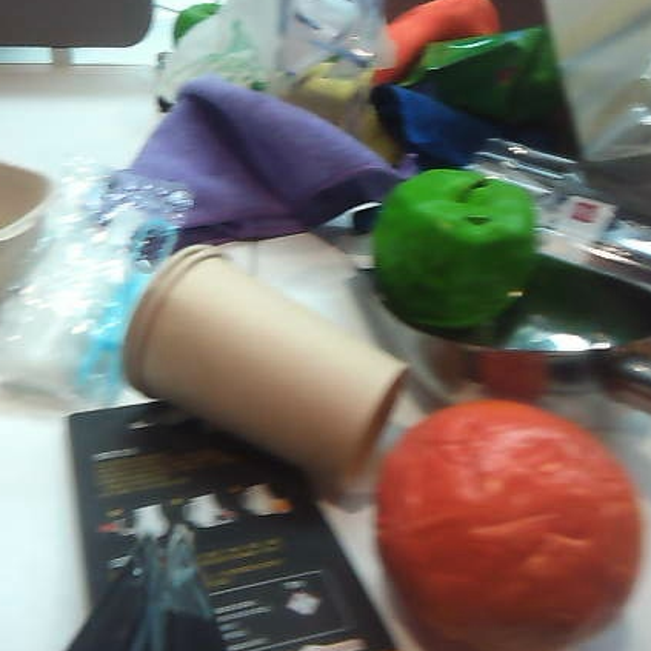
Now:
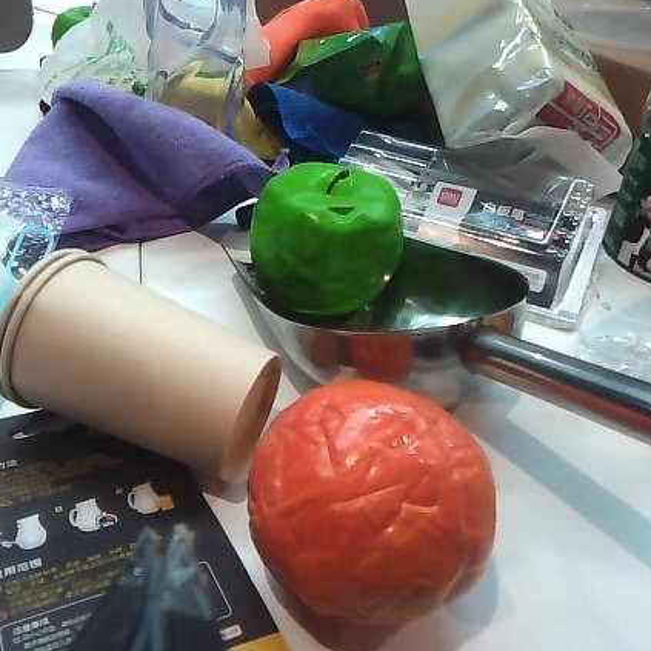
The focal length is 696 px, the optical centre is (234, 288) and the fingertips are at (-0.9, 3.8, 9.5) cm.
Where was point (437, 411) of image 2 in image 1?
[589, 440]
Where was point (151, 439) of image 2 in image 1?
[271, 440]
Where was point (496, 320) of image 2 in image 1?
[641, 348]
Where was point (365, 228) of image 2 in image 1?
[501, 240]
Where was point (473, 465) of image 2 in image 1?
[626, 500]
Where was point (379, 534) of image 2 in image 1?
[522, 564]
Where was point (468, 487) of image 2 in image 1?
[620, 523]
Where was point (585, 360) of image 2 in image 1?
out of view
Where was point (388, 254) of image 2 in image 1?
[520, 269]
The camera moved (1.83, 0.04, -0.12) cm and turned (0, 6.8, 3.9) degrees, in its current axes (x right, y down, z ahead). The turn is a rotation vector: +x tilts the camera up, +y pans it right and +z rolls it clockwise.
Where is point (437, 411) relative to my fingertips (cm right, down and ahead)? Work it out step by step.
Same point in image 1: (589, 440)
Lens distortion: small
With the camera's turn undone = (589, 440) rotated by (0, -6.8, -3.9) degrees = (499, 412)
Shift in x = 499 - 437 = 62 px
Pixels from centre = 499 - 234 = 265 px
Depth = (focal length · move right - pixels from centre · move ahead) / shift = (696 · 1.83 - 265 · (-0.12)) / 62 = (1273.68 - (-31.8)) / 62 = 1305.48 / 62 = 21.1 cm
Right of the camera = (x - centre x) · depth / focal length = (437 - 234) · 21.1 / 696 = 6.2 cm
Down from the camera = (y - centre y) · depth / focal length = (411 - 288) · 21.1 / 696 = 3.7 cm
From the fingertips = (right, down, depth) - fingertips = (6.2, 3.7, 21.1) - (-0.9, 3.8, 9.5) = (7.1, -0.1, 11.6) cm
Between the fingers? no
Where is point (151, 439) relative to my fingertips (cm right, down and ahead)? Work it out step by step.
Same point in image 1: (271, 440)
Lens distortion: small
With the camera's turn undone = (271, 440) rotated by (0, -6.8, -3.9) degrees = (199, 440)
Shift in x = 199 - 151 = 48 px
Pixels from centre = 199 - 234 = -35 px
Depth = (focal length · move right - pixels from centre · move ahead) / shift = (696 · 1.83 - (-35) · (-0.12)) / 48 = (1273.68 - 4.2) / 48 = 1269.48 / 48 = 26.4 cm
Right of the camera = (x - centre x) · depth / focal length = (151 - 234) · 26.4 / 696 = -3.1 cm
Down from the camera = (y - centre y) · depth / focal length = (439 - 288) · 26.4 / 696 = 5.7 cm
From the fingertips = (right, down, depth) - fingertips = (-3.1, 5.7, 26.4) - (-0.9, 3.8, 9.5) = (-2.2, 1.9, 16.9) cm
Between the fingers? no
